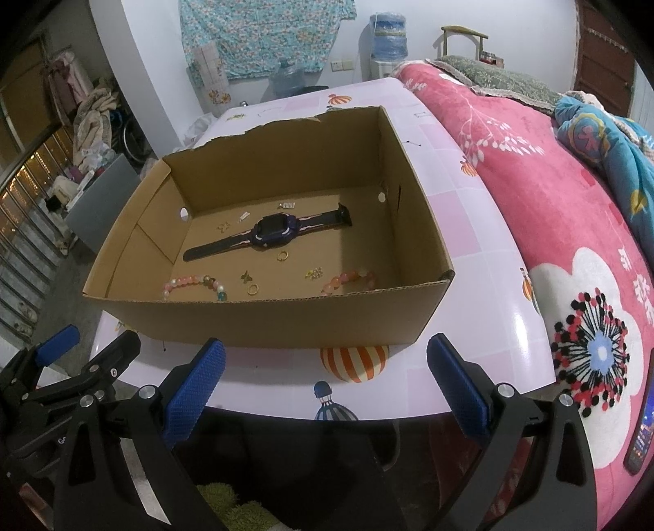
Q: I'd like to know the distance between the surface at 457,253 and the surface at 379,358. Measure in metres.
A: Looks like 0.124 m.
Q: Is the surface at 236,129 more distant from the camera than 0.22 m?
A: Yes.
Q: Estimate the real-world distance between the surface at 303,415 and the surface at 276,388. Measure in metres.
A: Estimated: 0.032 m.
